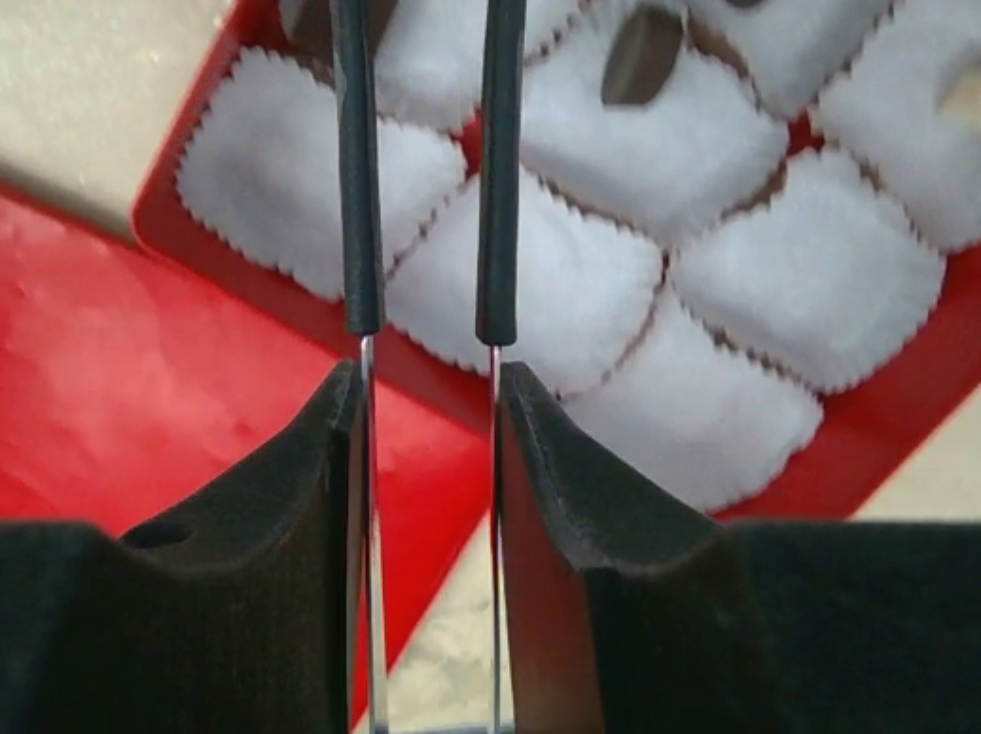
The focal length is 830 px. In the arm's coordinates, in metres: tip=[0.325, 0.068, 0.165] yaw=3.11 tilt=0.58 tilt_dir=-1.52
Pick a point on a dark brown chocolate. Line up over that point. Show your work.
Dark brown chocolate: pixel (313, 23)
Spot straight below the gripper: (461, 209)
Gap right in the image ≈ -0.048 m
Gap up in the image ≈ 0.061 m
Image right, in the arm's axes = (cos(yaw), sin(yaw)) = (cos(3.11), sin(3.11)) = (-1.000, 0.032)
Image up, in the arm's axes = (-sin(yaw), cos(yaw)) = (-0.032, -1.000)
Move = gap right × image right + gap up × image up = -0.048 × (-1.000, 0.032) + 0.061 × (-0.032, -1.000) = (0.046, -0.063) m
New position = tip + move = (0.325, 0.068) + (0.046, -0.063) = (0.371, 0.005) m
Length of the move = √(0.046² + (-0.063)²) = 0.078 m
Lined up before moving (within 0.02 m)? 0.078 ≥ 0.02, so no
